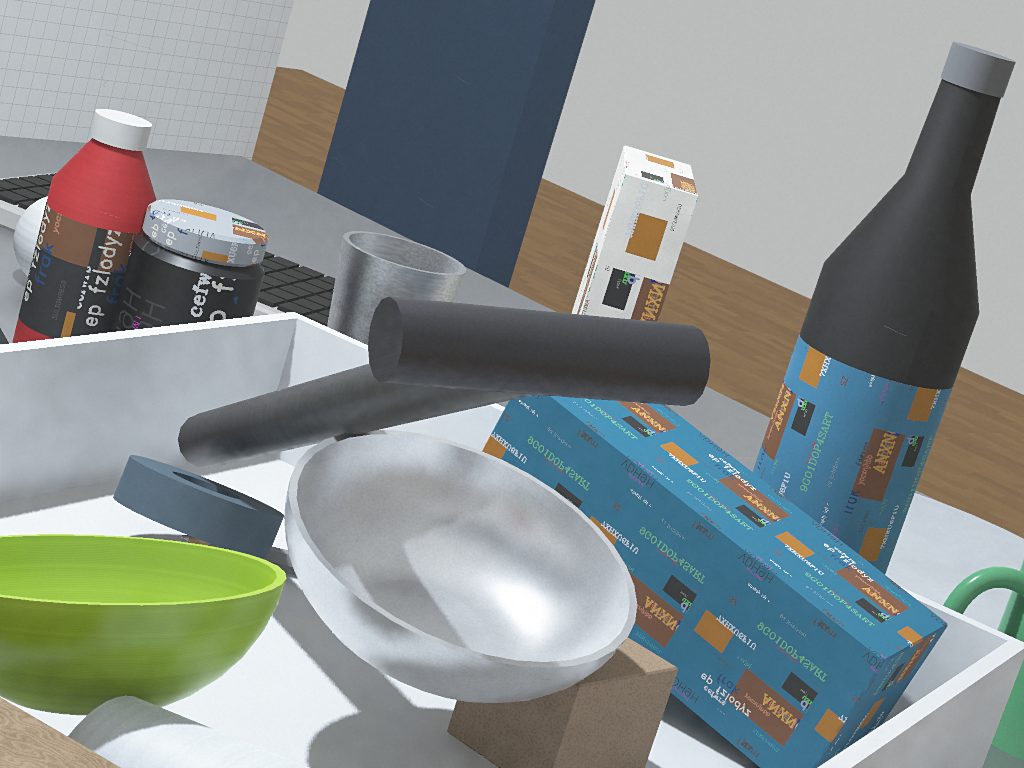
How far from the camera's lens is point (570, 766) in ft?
2.778

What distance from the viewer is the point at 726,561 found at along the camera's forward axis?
0.917m

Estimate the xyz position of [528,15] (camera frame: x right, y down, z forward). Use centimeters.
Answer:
(2.4, -54.2, 327.9)

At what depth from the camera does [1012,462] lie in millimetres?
4866

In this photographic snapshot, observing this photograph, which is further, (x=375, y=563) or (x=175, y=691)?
(x=375, y=563)

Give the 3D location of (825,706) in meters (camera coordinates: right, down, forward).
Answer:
(0.127, 0.130, 0.900)

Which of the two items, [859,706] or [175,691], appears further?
[859,706]

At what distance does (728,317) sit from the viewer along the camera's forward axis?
5451 millimetres

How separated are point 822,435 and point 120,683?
44.8cm

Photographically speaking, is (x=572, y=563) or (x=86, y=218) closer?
(x=572, y=563)

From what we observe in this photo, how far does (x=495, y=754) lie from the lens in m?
0.856

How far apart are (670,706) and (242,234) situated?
1.100ft

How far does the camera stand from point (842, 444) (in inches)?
40.48

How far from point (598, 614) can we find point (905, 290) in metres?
0.256

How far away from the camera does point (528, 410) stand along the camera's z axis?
96.0 cm

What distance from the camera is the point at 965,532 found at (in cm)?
134.2

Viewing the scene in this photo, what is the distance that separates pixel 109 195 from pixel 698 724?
1.392 feet
